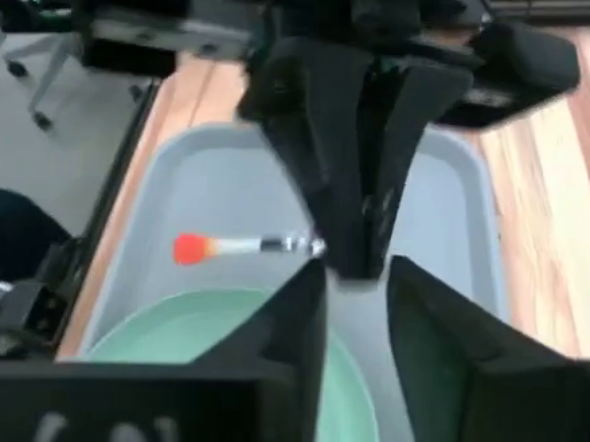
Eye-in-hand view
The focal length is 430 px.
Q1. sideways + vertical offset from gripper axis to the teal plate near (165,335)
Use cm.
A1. Left: 13.9 centimetres; down: 18.4 centimetres

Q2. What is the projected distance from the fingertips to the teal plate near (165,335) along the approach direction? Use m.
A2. Approximately 0.212 metres

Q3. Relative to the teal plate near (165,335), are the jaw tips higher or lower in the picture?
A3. Higher

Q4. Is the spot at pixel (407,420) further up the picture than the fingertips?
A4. No

